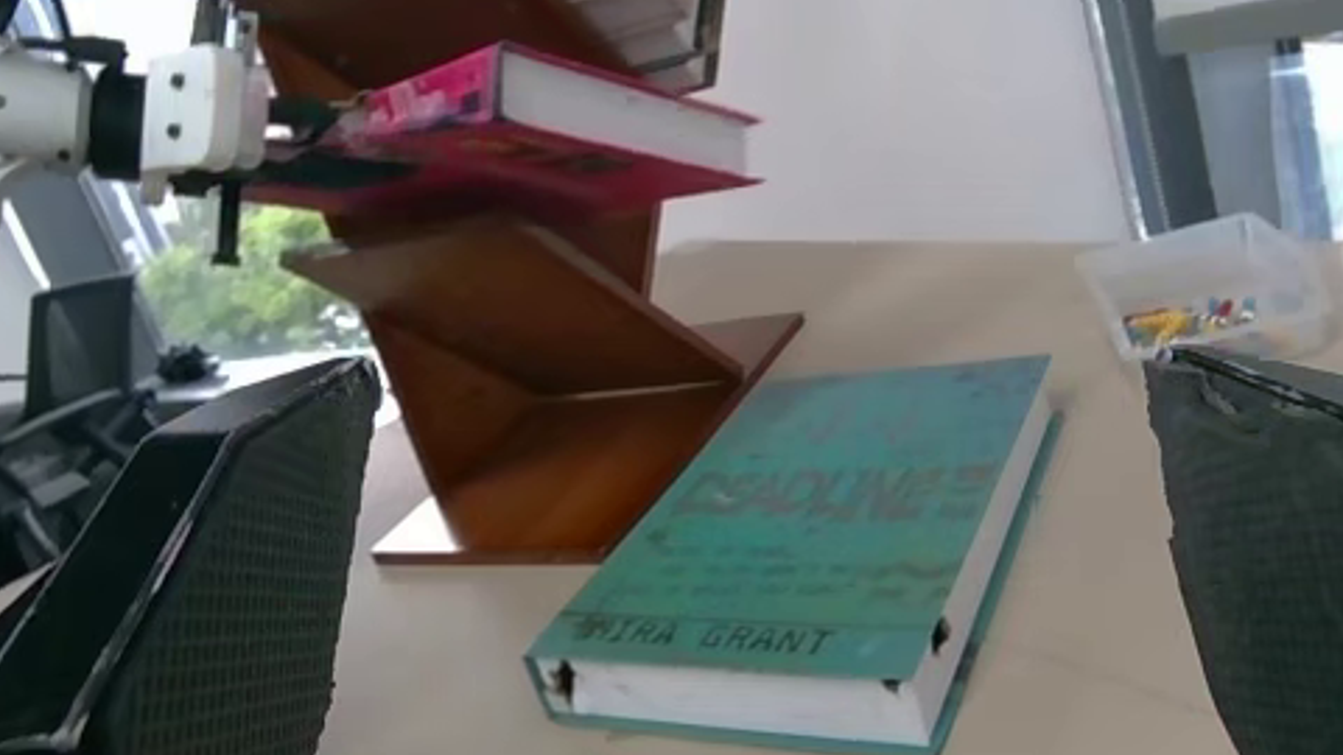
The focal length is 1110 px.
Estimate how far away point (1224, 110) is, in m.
0.89
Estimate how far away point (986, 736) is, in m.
0.36
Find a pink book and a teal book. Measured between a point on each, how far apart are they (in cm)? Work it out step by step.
Pink book: at (505, 118), depth ≈ 41.3 cm
Teal book: at (804, 594), depth ≈ 40.9 cm
Difference in the image plane ≈ 20.9 cm
Depth difference = 41.3 - 40.9 = 0.4 cm
Distance = √(difference in the image plane² + depth difference²) = √(20.9² + 0.4²) = 20.9 cm
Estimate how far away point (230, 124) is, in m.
0.45
